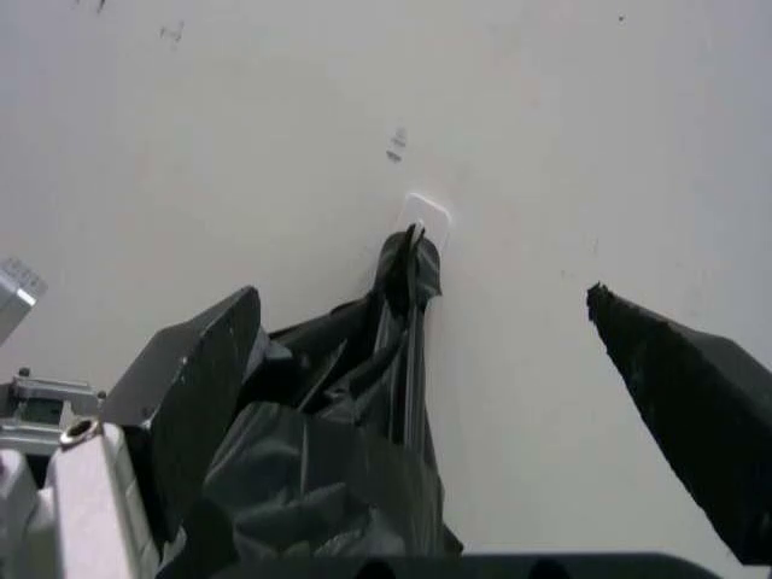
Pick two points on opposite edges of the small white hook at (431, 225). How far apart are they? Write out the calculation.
Real size ≈ 5.1 cm
Edge pixels: (401, 210), (448, 234)
Size in the image = √((448 − 401)² + (234 − 210)²) = 53 px
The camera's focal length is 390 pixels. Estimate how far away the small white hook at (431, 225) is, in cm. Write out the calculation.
Depth = focal length × real size / size in the image = 390 × 5.1 / 53 = 37.5 cm
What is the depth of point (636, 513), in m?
0.359
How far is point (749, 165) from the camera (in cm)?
38.0
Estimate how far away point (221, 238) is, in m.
0.418
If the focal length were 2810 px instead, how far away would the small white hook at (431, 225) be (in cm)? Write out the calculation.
Depth = focal length × real size / size in the image = 2810 × 5.1 / 53 = 270.4 cm
